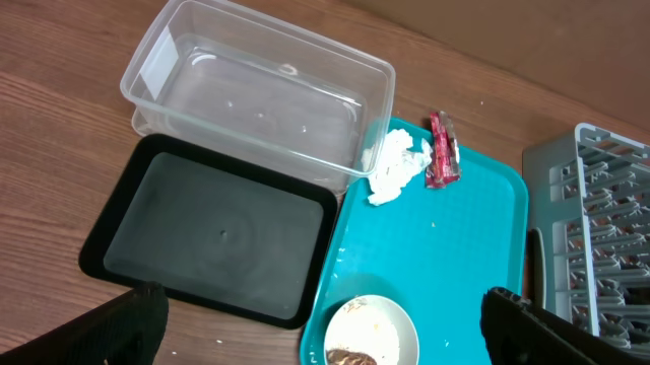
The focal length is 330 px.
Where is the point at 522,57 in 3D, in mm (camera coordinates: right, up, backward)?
(378, 244, -629)

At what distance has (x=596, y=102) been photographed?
0.679 meters

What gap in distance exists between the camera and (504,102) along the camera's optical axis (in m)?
0.641

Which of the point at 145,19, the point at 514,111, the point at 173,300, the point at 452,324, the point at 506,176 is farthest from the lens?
the point at 514,111

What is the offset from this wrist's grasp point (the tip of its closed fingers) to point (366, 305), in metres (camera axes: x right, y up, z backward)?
(0.054, -0.128, -0.340)

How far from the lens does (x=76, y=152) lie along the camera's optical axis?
0.423 meters

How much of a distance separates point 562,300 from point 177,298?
517 mm

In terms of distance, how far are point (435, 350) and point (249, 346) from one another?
0.826 feet

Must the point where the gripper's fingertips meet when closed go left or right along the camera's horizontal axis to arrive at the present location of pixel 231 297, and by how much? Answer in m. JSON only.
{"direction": "left", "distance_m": 0.118}

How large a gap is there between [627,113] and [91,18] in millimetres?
1002

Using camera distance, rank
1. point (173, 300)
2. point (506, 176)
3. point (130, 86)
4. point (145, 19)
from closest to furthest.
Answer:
point (130, 86), point (173, 300), point (145, 19), point (506, 176)

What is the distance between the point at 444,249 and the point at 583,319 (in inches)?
7.51

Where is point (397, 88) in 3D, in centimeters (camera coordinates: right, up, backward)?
(12.7, 16.9, -58.7)

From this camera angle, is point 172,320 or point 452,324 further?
point 452,324

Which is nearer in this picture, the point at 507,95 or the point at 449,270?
the point at 449,270

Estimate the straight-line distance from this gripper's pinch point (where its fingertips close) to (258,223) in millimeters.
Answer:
366

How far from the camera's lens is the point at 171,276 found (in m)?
0.404

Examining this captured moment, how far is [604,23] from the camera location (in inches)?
20.97

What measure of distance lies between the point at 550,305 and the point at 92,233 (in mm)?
615

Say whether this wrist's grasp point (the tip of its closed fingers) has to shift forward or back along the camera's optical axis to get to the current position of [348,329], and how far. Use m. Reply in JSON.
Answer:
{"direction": "forward", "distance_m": 0.325}

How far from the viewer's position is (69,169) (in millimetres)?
414

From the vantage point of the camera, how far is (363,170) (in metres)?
0.439

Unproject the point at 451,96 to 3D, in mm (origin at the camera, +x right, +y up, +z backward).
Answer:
(233, 162, -613)

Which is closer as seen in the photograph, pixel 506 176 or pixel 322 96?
pixel 322 96

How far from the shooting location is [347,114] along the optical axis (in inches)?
21.23

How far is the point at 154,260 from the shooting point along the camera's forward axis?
405mm

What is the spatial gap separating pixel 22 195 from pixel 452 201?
23.16 inches
